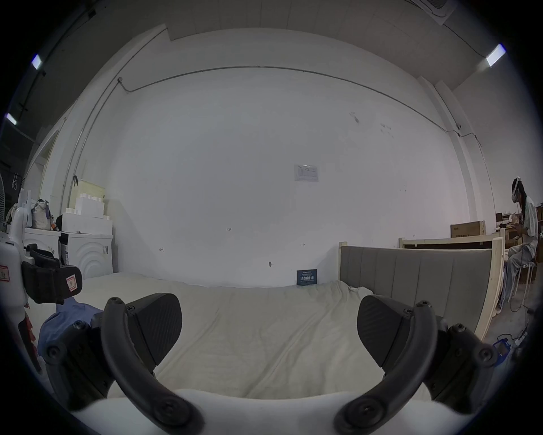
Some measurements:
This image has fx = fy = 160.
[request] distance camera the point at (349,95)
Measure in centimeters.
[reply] 164.4 cm
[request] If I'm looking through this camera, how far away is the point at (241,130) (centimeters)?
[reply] 140.2 cm
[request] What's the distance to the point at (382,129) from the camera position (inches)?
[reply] 63.1 in
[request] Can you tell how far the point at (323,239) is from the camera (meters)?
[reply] 1.337 m
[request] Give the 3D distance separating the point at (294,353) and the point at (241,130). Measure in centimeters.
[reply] 167.4 cm
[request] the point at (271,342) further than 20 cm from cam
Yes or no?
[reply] Yes
